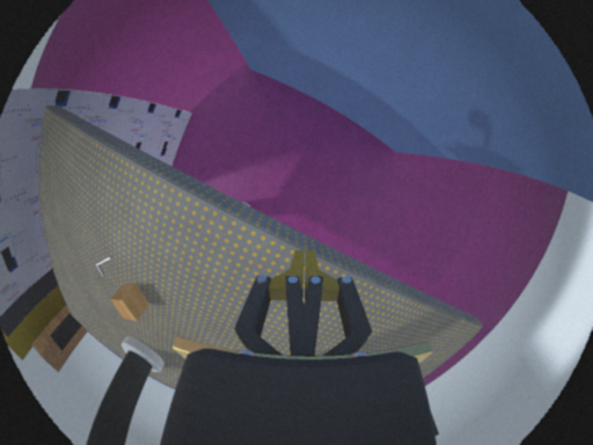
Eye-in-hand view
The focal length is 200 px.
1. the spot at pixel (82, 239) further from lens than the spot at pixel (269, 49)
no
2. Depth-wise, which is further back, the spot at pixel (356, 106) or the cube at (130, 301)? Reply in plain English.
The spot at pixel (356, 106) is further away.
3. Going by depth from the camera, is the spot at pixel (276, 30) the nearer one relative to the spot at pixel (455, 183)?
yes
4. Let me know the depth of the spot at pixel (456, 285). Reply in plain English.
Estimated at 51.8 inches.
5. what is distance between the cube at (130, 301) and the spot at pixel (108, 213)
Reply in plain English.
Straight line: 3.8 inches.
6. The spot at pixel (108, 213) — depth? Reply in plain English.
Roughly 5.3 inches.
